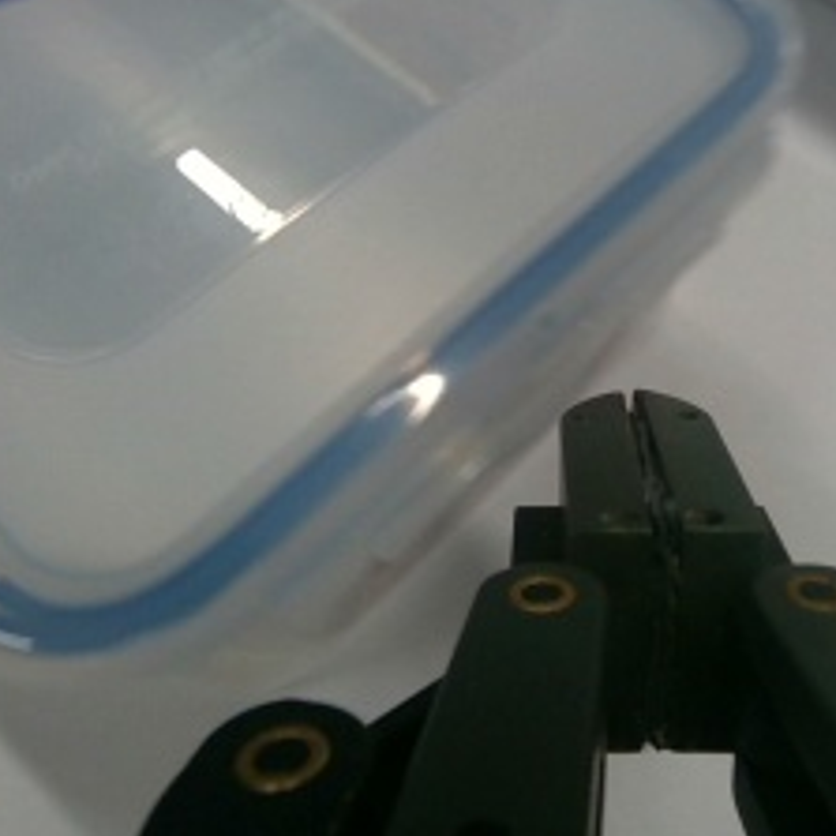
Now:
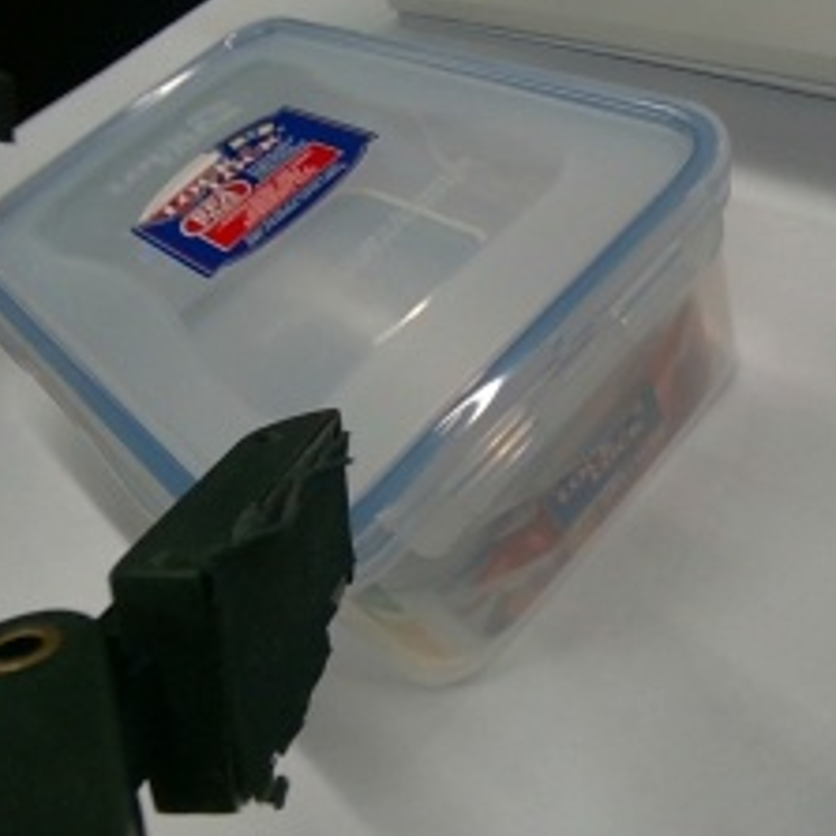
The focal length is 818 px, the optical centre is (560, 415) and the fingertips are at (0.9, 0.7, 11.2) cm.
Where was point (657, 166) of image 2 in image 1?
[700, 60]
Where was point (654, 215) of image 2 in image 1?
[694, 140]
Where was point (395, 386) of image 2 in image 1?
[272, 337]
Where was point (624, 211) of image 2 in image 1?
[650, 121]
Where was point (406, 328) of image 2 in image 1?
[295, 230]
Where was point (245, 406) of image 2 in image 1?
out of view
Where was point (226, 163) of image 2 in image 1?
out of view
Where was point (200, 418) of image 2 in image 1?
out of view
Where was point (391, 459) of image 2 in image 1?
[267, 475]
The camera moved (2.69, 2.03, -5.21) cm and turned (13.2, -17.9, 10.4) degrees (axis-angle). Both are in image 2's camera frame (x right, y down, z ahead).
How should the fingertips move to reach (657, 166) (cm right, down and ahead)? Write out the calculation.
In image 1: (700, 60)
Lens distortion: small
With the camera's turn undone = (700, 60) rotated by (-13.2, 17.9, -10.4) degrees = (910, 202)
Parallax in x = 910 - 657 = 253 px
Pixels from centre = 910 - 560 = 350 px
Depth = (focal length · move right - pixels from centre · move ahead) / parallax = (818 · 2.69 - 350 · (-5.21)) / 253 = (2200.42 - (-1823.5)) / 253 = 4023.92 / 253 = 15.9 cm
Right of the camera = (x - centre x) · depth / focal length = (657 - 560) · 15.9 / 818 = 1.9 cm
Down from the camera = (y - centre y) · depth / focal length = (166 - 415) · 15.9 / 818 = -4.8 cm
Offset = (right, down, depth) - fingertips = (1.9, -4.8, 15.9) - (0.9, 0.7, 11.2) = (1.0, -5.5, 4.7) cm
Would closing now pinch that exact spot? no
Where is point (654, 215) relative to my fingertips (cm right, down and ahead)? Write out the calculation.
In image 1: (694, 140)
Lens distortion: small
With the camera's turn undone = (694, 140) rotated by (-13.2, 17.9, -10.4) degrees = (924, 278)
Parallax in x = 924 - 654 = 270 px
Pixels from centre = 924 - 560 = 364 px
Depth = (focal length · move right - pixels from centre · move ahead) / parallax = (818 · 2.69 - 364 · (-5.21)) / 270 = (2200.42 - (-1896.44)) / 270 = 4096.86 / 270 = 15.2 cm
Right of the camera = (x - centre x) · depth / focal length = (654 - 560) · 15.2 / 818 = 1.7 cm
Down from the camera = (y - centre y) · depth / focal length = (215 - 415) · 15.2 / 818 = -3.7 cm
Offset = (right, down, depth) - fingertips = (1.7, -3.7, 15.2) - (0.9, 0.7, 11.2) = (0.8, -4.4, 4.0) cm
Would closing now pinch that exact spot? no
